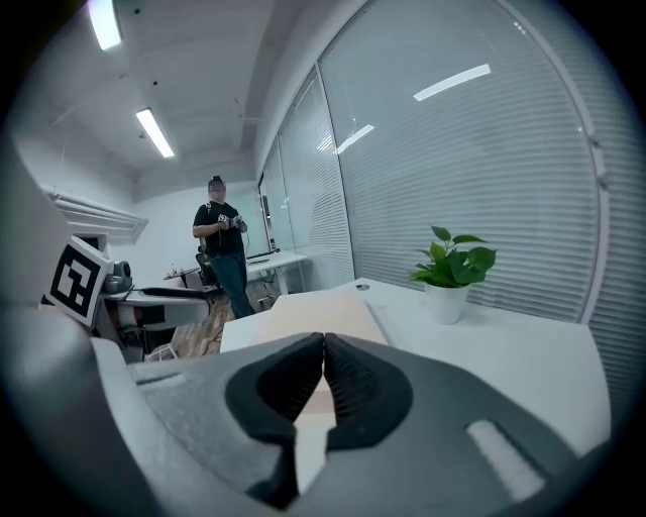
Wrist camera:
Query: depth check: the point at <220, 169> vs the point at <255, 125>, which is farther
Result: the point at <220, 169>
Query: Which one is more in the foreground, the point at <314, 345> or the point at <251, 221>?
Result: the point at <314, 345>
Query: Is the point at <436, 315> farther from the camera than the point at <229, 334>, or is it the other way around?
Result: the point at <229, 334>
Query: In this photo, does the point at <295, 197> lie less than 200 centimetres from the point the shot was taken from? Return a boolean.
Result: true
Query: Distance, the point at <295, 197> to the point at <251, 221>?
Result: approximately 223 centimetres
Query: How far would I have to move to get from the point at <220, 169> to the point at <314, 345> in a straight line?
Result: approximately 422 centimetres
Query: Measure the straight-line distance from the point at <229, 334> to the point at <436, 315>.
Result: approximately 54 centimetres
